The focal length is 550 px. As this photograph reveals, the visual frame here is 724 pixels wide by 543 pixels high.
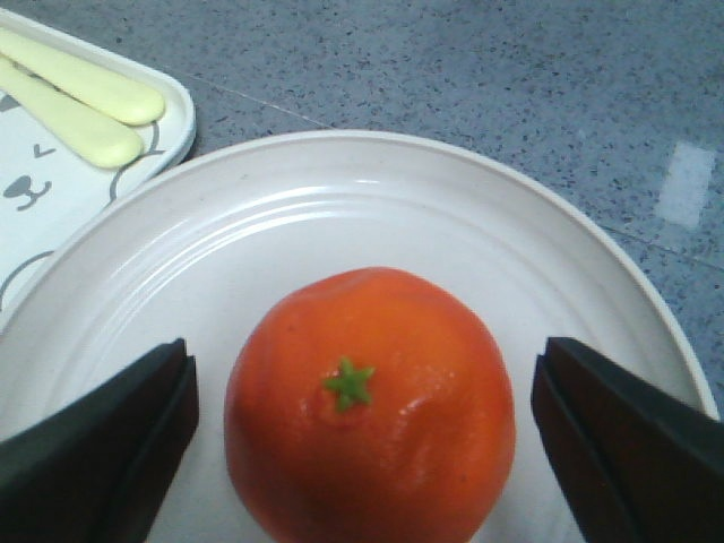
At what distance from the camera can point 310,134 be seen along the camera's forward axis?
195 mm

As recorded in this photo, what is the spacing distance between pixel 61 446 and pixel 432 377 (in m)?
0.069

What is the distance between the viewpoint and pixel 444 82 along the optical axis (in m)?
0.252

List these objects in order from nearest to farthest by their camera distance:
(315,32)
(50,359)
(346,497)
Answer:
1. (346,497)
2. (50,359)
3. (315,32)

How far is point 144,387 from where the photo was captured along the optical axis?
0.282ft

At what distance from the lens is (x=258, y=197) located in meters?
0.198

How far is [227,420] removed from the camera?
12.6cm

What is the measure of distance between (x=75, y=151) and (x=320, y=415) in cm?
17.3

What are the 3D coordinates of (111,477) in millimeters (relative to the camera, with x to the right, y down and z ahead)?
(-35, 32, 78)

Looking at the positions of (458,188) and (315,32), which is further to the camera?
(315,32)

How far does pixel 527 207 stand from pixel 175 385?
12.5 cm

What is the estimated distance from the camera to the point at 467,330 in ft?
0.411

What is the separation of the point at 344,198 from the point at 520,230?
62 millimetres

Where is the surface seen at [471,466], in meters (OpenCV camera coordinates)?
(0.021, 0.044, 0.110)

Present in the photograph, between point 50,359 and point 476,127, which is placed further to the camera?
point 476,127

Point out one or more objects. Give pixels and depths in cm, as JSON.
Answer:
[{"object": "orange", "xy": [368, 442], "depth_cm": 10.8}, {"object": "plate", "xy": [341, 216], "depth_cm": 20.0}]

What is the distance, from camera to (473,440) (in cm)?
11.1

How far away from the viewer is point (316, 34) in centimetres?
27.4
